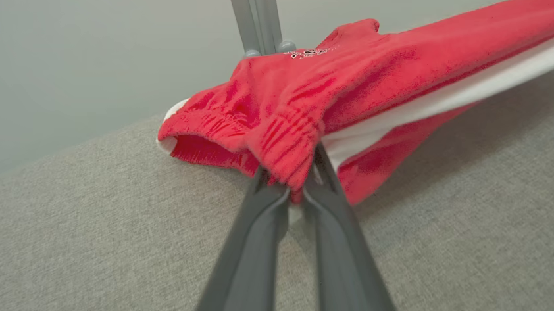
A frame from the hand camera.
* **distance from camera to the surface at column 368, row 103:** 125 millimeters.
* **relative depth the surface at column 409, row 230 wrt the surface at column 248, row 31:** -409 millimeters.
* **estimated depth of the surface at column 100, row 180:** 249 millimeters.
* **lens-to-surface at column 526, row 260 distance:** 157 millimeters.
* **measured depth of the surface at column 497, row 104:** 229 millimeters.
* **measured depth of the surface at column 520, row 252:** 160 millimeters.
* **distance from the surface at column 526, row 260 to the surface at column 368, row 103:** 119 millimeters.
